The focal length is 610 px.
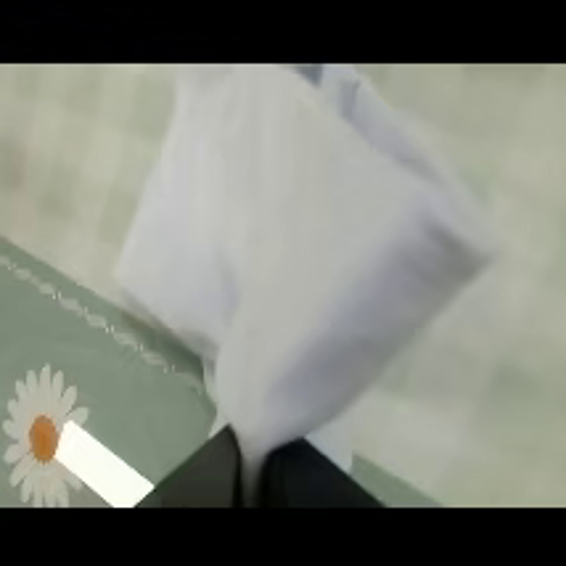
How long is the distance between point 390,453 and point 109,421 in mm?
227

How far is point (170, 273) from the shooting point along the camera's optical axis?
0.44 m

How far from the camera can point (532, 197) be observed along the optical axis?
1.035 ft

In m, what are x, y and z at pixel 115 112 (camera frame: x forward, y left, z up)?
(0.466, 0.129, 0.131)

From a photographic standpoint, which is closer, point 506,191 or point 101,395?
point 506,191

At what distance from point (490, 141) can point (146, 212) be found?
0.792ft

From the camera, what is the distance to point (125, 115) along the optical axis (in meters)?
0.46

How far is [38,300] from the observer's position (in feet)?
1.67

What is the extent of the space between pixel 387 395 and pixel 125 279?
0.722 ft

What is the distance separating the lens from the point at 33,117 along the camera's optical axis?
51.8 cm

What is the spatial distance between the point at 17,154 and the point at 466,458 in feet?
1.44

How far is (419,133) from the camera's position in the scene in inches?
13.84

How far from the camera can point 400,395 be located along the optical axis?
349 mm

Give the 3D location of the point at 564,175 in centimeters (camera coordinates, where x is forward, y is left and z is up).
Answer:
(30.7, -13.6, 5.2)

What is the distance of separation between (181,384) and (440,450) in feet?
0.62

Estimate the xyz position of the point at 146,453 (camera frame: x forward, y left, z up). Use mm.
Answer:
(444, 102, -128)

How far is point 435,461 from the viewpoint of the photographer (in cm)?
33.8

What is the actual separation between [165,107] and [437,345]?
254 mm

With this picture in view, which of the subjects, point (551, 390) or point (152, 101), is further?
point (152, 101)

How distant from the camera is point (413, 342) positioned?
352 mm
